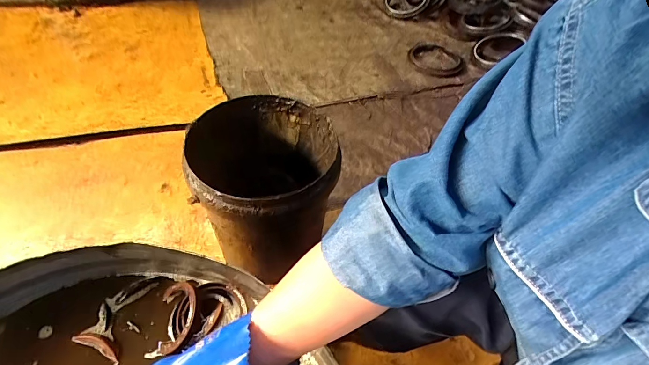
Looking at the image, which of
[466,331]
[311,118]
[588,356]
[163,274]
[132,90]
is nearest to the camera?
[588,356]

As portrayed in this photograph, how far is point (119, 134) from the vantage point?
39.57 inches

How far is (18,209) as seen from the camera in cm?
90.3

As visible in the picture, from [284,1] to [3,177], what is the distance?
100.1 cm

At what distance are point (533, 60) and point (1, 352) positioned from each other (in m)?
0.628

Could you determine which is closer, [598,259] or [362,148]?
[598,259]

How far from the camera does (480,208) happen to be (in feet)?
0.824

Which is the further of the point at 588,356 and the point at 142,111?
the point at 142,111

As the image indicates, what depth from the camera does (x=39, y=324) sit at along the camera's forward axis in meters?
0.446

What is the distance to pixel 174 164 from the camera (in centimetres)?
95.8

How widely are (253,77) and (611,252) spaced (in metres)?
1.072

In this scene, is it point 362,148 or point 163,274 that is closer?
point 163,274

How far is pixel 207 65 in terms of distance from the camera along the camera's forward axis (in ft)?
3.728

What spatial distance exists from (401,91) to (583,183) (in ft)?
3.612

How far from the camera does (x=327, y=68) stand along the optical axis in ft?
3.888

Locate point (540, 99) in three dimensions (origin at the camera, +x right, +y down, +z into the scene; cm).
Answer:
(13.5, -5.2, 21.9)

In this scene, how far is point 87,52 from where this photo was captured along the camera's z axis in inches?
52.18

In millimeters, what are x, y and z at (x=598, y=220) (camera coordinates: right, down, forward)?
(160, 22, 204)

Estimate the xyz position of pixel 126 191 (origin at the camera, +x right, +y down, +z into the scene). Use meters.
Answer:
(-0.528, 0.023, 0.926)

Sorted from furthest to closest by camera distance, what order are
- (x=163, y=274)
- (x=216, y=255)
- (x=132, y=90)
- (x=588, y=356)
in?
1. (x=132, y=90)
2. (x=216, y=255)
3. (x=163, y=274)
4. (x=588, y=356)

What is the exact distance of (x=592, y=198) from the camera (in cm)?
20.7

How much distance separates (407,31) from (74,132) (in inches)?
51.09

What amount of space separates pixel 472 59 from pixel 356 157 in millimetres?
857
